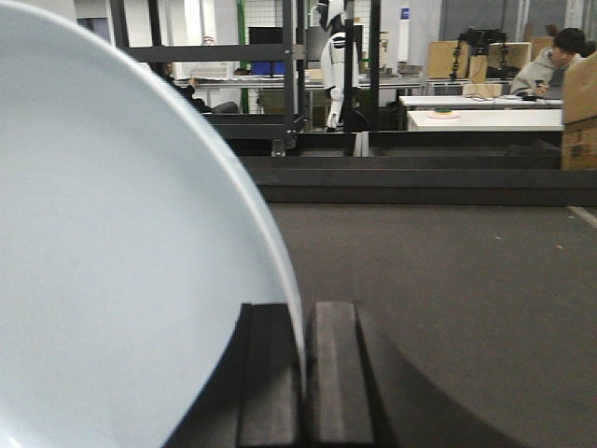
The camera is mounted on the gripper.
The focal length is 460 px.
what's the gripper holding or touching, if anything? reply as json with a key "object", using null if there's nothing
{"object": "smooth white plate-like item"}
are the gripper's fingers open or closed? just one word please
closed
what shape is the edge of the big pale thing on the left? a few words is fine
smoothly curved, like part of a circle
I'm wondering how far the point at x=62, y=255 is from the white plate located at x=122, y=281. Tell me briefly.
Estimated: 21 mm.
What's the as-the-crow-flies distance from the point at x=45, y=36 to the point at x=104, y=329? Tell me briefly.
approx 83 mm
